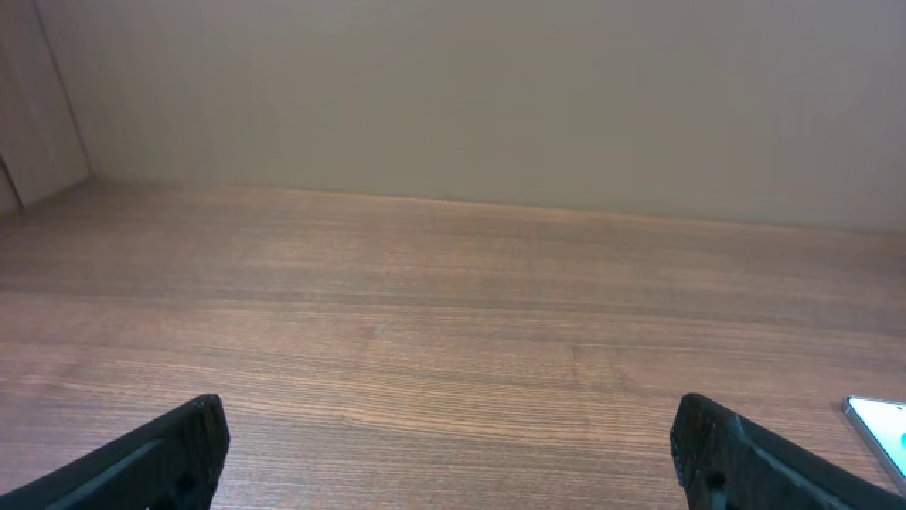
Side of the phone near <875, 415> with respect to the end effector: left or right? right
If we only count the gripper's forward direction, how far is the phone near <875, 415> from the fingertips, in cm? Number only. 17.5
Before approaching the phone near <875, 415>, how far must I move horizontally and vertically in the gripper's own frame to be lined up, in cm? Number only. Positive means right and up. 30.5, -17.6
